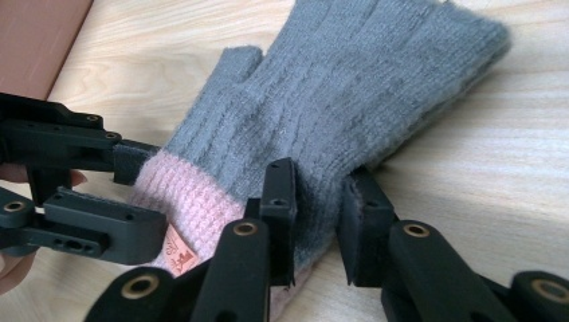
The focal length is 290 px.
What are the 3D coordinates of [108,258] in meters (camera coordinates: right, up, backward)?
(-0.067, -0.037, -0.111)

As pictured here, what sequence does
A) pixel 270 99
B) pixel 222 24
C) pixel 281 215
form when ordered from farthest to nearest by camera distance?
pixel 222 24, pixel 270 99, pixel 281 215

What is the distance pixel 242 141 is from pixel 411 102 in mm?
60

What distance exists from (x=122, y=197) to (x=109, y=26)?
0.219 metres

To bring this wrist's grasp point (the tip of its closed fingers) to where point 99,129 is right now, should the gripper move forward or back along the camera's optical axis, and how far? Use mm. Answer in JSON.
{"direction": "forward", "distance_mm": 44}

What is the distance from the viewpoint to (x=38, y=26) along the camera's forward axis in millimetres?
317

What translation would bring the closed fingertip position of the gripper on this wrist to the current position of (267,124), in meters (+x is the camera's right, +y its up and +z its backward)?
(-0.015, 0.021, 0.000)

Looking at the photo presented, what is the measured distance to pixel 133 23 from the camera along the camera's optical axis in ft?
0.909

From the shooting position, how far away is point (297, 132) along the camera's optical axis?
0.101 meters

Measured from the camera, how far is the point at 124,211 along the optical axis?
0.348 ft

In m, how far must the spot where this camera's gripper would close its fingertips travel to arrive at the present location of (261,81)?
0.049

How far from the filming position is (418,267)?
0.055 metres

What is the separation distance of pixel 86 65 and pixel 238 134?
28.8cm

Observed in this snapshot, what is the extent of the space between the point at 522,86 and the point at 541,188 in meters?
0.034

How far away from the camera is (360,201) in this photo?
2.85 inches

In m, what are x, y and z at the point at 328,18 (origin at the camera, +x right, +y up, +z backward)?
(0.018, 0.058, -0.119)

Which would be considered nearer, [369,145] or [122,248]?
[369,145]

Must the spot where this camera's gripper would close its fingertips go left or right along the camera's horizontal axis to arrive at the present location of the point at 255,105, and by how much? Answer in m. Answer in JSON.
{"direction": "left", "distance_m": 0.021}

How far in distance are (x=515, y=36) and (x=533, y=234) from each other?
67mm

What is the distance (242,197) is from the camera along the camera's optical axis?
0.100 meters

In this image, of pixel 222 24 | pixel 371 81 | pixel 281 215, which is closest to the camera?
pixel 281 215

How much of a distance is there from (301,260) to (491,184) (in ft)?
0.211

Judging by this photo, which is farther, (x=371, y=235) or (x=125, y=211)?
(x=125, y=211)

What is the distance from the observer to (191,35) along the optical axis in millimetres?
214

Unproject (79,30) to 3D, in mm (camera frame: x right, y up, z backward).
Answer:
(-249, 160, -353)

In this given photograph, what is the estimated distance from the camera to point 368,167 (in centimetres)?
9.3

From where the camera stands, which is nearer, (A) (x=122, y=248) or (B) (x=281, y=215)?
(B) (x=281, y=215)
